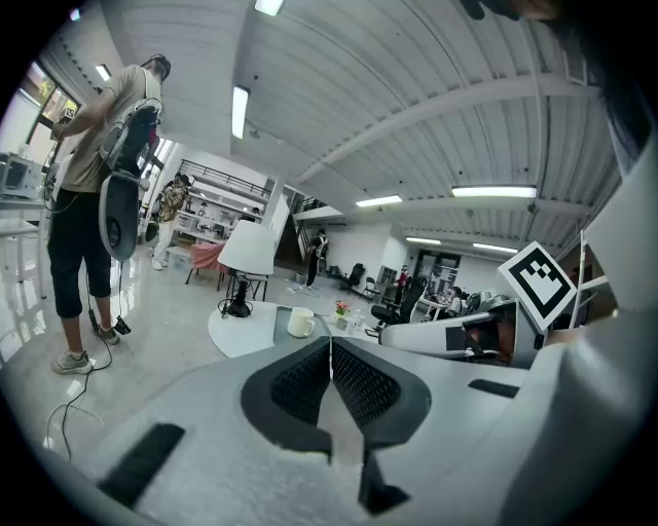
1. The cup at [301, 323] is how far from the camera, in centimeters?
51.6 cm, roughly.
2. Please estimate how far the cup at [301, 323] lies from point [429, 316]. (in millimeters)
Best guess: 3601 mm.
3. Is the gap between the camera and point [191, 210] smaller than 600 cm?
Yes
